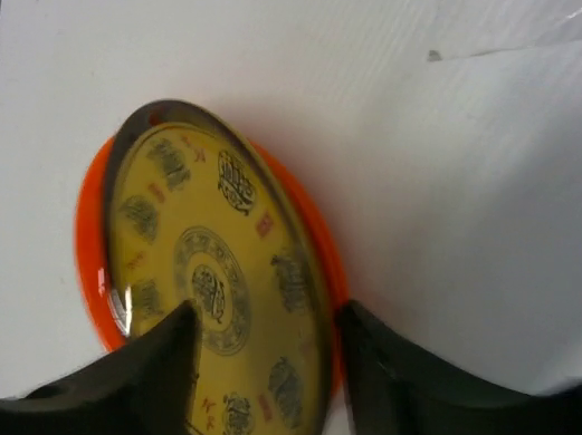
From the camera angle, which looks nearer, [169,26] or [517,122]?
[517,122]

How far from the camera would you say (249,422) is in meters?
0.159

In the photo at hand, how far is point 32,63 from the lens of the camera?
254mm

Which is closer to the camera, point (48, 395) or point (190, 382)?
point (48, 395)

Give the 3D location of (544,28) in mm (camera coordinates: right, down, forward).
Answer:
(70, -52, 125)

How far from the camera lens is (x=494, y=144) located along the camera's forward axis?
0.446ft

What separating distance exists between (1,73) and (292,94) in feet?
0.713

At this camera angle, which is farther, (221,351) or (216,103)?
(216,103)

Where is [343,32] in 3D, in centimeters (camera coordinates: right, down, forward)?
(1.8, -6.4, 15.5)

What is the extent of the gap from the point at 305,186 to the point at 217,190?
3.6cm

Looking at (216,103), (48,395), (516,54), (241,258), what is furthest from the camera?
(216,103)

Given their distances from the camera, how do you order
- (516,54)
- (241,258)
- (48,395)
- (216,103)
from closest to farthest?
(48,395) < (516,54) < (241,258) < (216,103)

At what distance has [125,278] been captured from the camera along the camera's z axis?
197 mm

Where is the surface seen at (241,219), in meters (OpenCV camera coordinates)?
(-0.017, 0.001, 0.150)

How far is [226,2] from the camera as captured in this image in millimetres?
178

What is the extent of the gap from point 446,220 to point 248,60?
9.7 centimetres

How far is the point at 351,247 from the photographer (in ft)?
0.544

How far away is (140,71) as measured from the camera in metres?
0.209

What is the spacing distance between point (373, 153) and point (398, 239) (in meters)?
0.031

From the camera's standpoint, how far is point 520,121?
0.132 metres

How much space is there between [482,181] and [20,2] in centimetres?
26.7

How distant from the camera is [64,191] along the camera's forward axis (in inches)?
10.17

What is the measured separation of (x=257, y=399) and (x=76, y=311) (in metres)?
0.171
